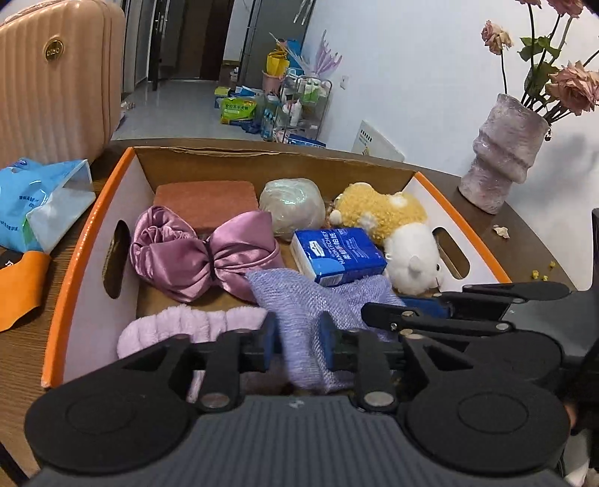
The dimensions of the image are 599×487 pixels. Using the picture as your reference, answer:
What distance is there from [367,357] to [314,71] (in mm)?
2345

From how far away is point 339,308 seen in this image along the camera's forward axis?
0.18m

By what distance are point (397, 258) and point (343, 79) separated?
1.67 metres

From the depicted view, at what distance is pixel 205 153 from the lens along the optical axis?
24.7 centimetres

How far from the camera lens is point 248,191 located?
26.6 cm

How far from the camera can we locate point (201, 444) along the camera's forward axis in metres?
0.04

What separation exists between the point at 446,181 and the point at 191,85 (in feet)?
12.90

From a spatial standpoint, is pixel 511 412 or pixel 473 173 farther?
pixel 473 173

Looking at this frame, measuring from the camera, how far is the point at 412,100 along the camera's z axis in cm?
97.6

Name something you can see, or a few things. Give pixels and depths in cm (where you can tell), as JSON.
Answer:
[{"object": "blue plastic pack", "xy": [34, 202]}, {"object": "vase", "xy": [502, 169], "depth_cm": 41.1}, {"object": "orange-rimmed cardboard box", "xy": [93, 275], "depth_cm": 13.3}, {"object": "pink satin bow", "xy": [202, 255], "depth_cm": 18.8}, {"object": "orange cloth", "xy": [19, 289]}, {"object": "pink fuzzy band", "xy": [187, 326]}]

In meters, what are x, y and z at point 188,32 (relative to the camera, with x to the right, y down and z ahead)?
(-1.626, -3.230, 2.973)

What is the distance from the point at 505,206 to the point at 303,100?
1.46 m

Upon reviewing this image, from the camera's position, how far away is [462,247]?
0.829 ft

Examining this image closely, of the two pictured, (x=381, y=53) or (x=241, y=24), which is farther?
(x=241, y=24)

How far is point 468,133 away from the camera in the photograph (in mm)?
736

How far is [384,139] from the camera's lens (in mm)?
1162

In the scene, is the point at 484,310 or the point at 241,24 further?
the point at 241,24

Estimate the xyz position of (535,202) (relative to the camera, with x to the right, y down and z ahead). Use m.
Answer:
(0.609, -0.122, 0.516)
